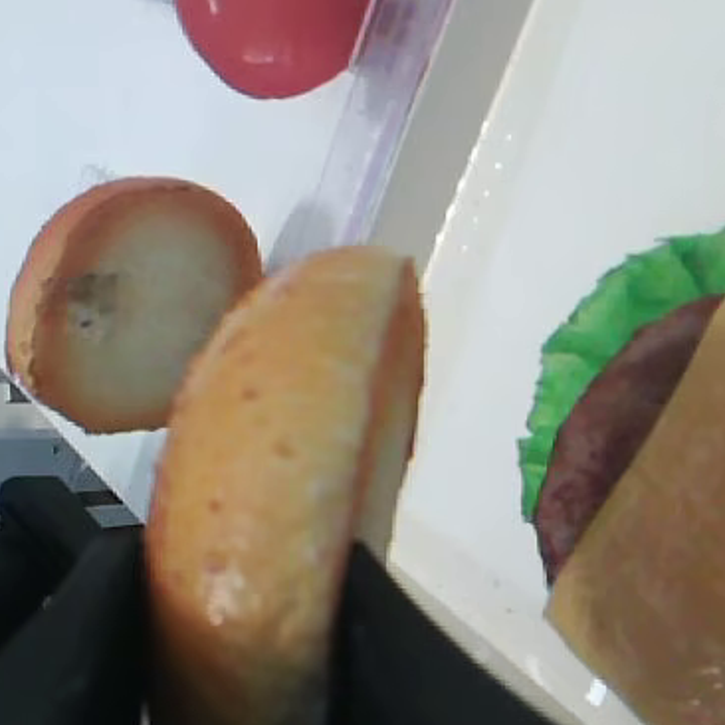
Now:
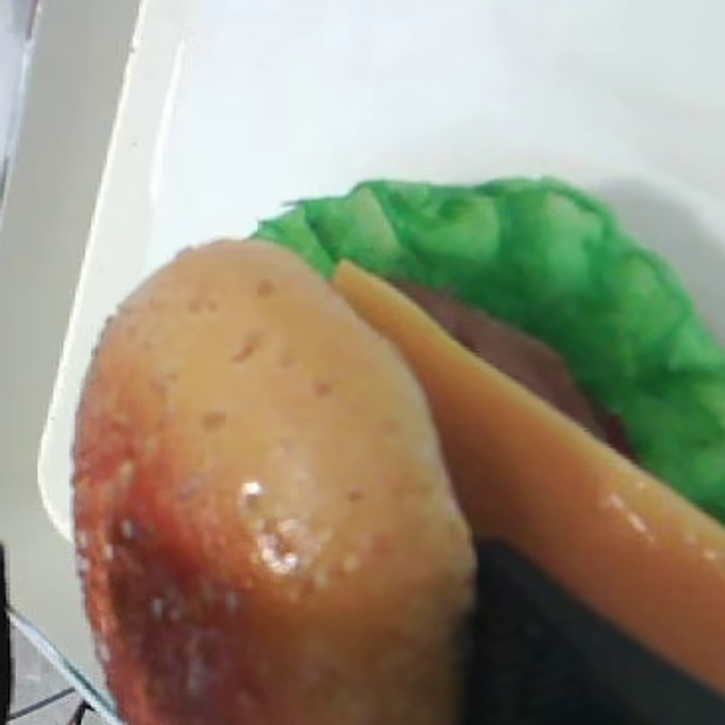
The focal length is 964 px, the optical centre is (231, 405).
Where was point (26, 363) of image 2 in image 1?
hidden
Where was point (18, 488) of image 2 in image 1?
hidden
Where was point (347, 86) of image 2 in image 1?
[697, 156]
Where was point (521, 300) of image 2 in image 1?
out of view
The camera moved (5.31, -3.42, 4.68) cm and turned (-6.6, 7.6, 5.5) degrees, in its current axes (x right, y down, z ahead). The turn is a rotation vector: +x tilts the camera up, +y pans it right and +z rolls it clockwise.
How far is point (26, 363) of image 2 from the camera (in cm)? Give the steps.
In image 1: hidden, so can't triangulate
Depth by eye ≈ 27.7 cm
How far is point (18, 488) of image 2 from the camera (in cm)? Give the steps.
In image 1: hidden, so can't triangulate
Depth by eye ≈ 29.3 cm
